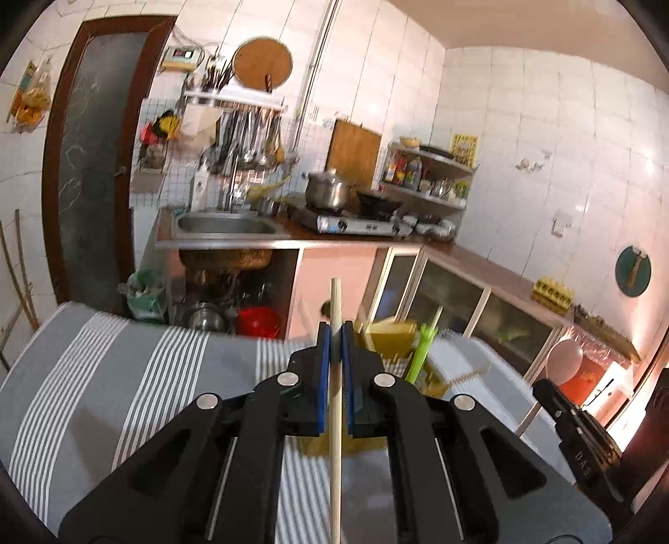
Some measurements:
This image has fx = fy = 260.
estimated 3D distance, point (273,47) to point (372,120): 0.92m.
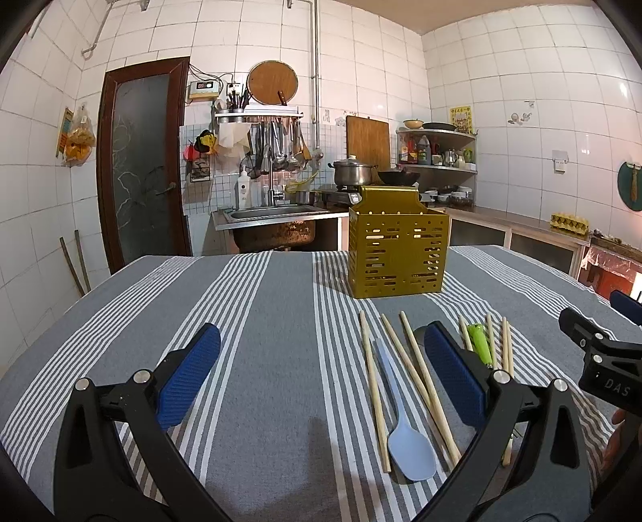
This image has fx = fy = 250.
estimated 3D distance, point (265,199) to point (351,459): 1.61m.
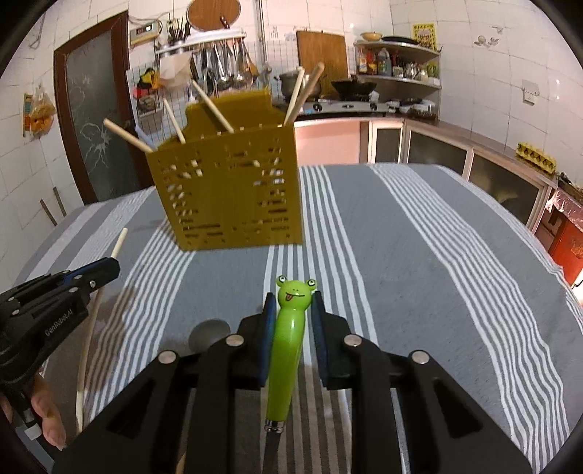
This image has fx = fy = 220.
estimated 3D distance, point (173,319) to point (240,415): 0.11m.
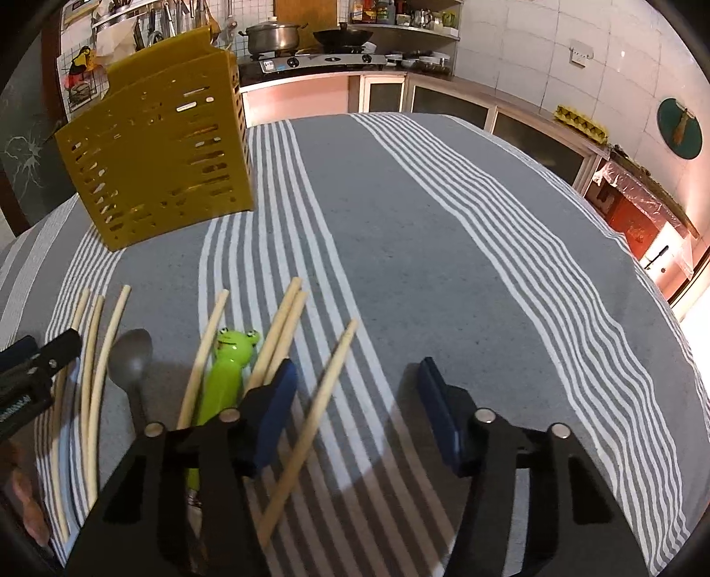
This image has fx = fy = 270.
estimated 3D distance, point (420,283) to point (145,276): 0.19m.
